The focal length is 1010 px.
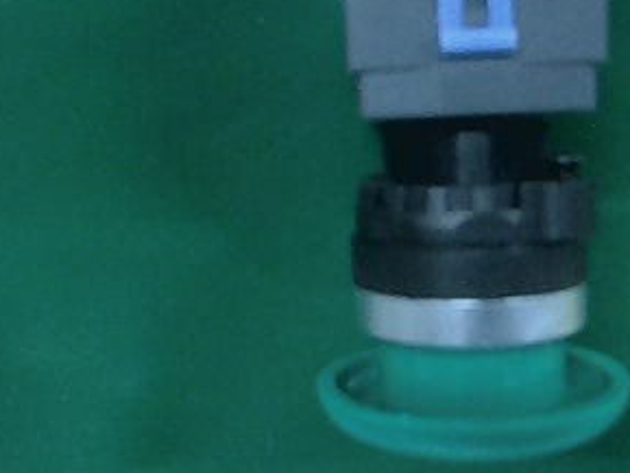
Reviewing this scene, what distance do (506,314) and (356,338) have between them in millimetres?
36

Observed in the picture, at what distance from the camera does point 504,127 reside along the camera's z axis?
4.66 inches

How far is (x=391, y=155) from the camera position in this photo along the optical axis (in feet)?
0.407

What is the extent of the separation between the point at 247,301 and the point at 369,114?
43 mm

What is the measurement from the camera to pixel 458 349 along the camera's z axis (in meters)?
0.120

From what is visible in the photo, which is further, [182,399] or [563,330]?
[182,399]

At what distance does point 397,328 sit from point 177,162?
0.140 feet

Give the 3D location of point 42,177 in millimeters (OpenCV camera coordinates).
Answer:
(-38, -8, 144)

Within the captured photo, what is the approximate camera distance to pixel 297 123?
14.2 cm

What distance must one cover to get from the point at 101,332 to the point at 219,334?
0.056 ft

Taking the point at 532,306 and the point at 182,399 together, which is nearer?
the point at 532,306

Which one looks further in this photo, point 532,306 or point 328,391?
point 328,391

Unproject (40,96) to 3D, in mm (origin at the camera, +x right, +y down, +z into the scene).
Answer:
(-38, -19, 141)

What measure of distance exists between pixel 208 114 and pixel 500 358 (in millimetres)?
53

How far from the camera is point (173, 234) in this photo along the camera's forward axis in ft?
0.480

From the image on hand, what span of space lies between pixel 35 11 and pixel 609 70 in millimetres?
80

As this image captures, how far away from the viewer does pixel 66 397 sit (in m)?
0.153

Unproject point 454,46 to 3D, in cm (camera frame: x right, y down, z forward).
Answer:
(1.6, -2.2, 11.4)

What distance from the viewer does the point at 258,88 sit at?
0.462 feet

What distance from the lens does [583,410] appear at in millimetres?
135

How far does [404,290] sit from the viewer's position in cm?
12.0
